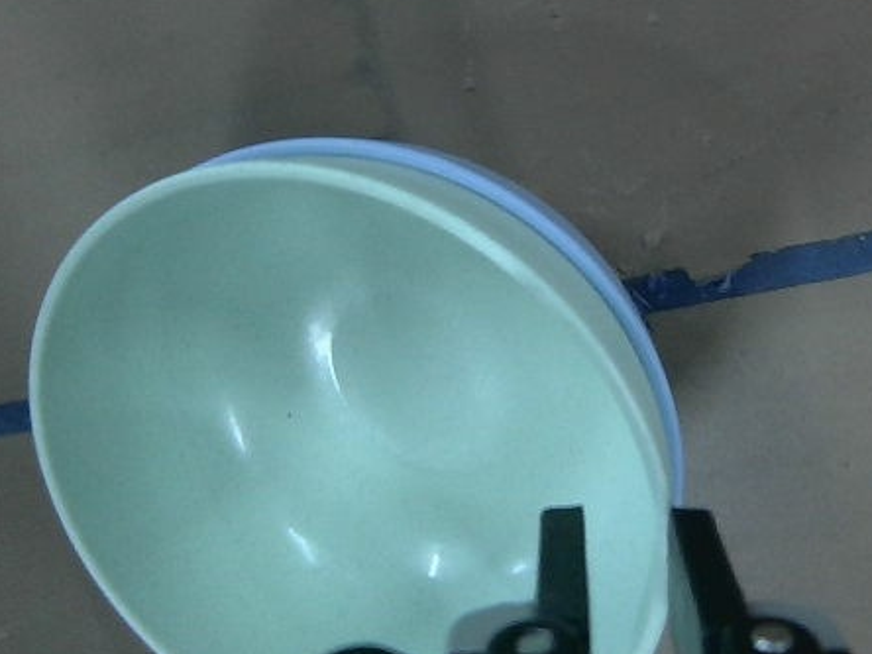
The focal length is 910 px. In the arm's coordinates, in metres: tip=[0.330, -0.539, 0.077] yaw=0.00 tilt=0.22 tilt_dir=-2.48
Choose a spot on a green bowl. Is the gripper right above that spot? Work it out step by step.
Green bowl: at (325, 376)
Going straight down, the gripper lands at: (645, 464)
Error right in the picture ~ -0.083 m
Error up in the picture ~ 0.008 m
Picture right, in the arm's axes = (cos(yaw), sin(yaw)) = (cos(0.00), sin(0.00)) = (1.000, 0.000)
Picture up, in the arm's axes = (-sin(yaw), cos(yaw)) = (0.000, 1.000)
Move = error right * picture right + error up * picture up = -0.083 * (1.000, 0.000) + 0.008 * (0.000, 1.000) = (-0.083, 0.008) m
Target = tip + move = (0.330, -0.539) + (-0.083, 0.008) = (0.247, -0.531) m
Distance to move = sqrt((-0.083)**2 + 0.008**2) = 0.083 m
Lined up (within 0.02 m)? 0.083 >= 0.02, so no
